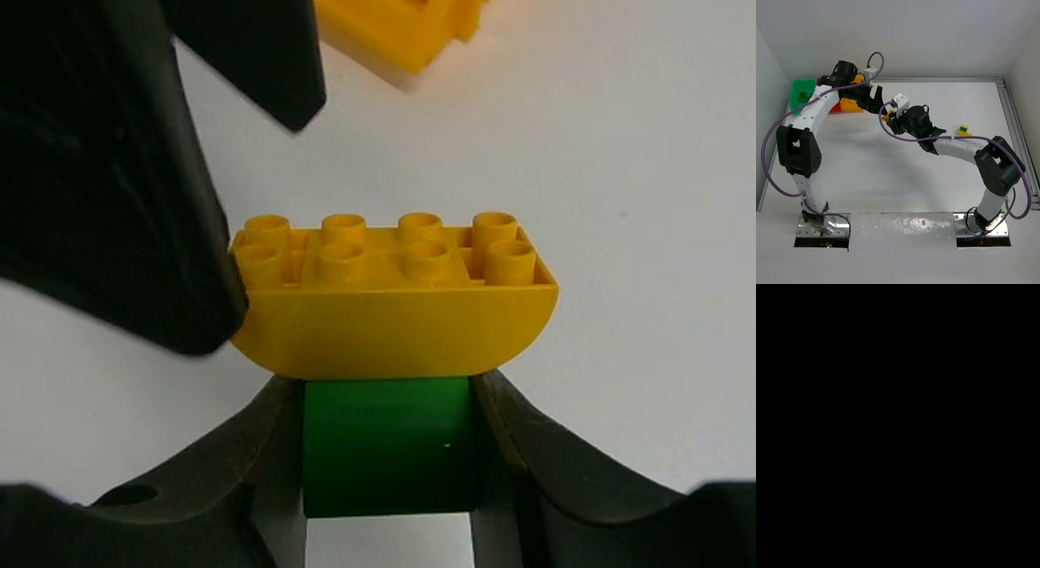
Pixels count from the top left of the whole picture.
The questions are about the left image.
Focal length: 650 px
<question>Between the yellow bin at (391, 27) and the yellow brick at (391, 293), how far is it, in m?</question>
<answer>About 0.263 metres.</answer>
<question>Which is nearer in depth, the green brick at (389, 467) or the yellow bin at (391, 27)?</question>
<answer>the green brick</answer>
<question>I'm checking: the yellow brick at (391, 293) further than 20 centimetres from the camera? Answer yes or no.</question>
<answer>No.</answer>
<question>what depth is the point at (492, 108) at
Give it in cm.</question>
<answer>The depth is 36.3 centimetres.</answer>
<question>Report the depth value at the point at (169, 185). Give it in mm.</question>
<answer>It's roughly 78 millimetres from the lens.</answer>
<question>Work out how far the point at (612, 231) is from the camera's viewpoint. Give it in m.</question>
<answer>That's 0.330 metres.</answer>
